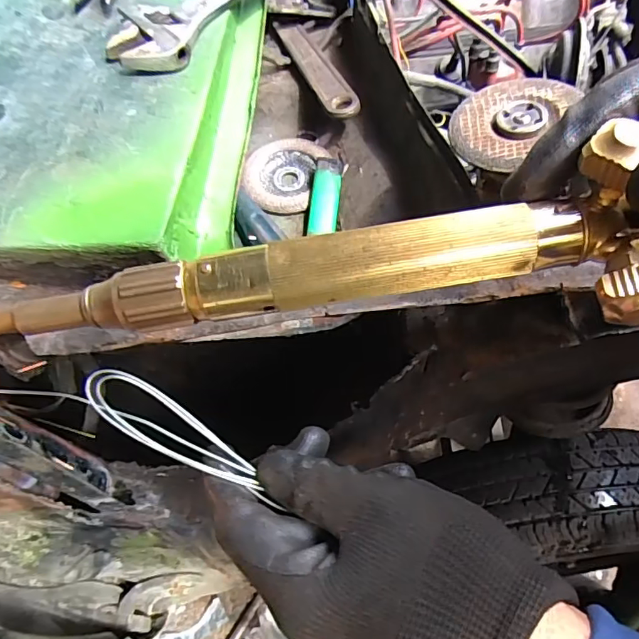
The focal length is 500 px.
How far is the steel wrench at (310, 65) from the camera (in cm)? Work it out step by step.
Edge pixels: (285, 24), (351, 117)
True size across the line of sight ≈ 10.7 cm
Apparent size = √((351 - 285)² + (117 - 24)²) = 114 px
Distance from the camera = focal length × true size / apparent size = 500 × 10.7 / 114 = 46.9 cm
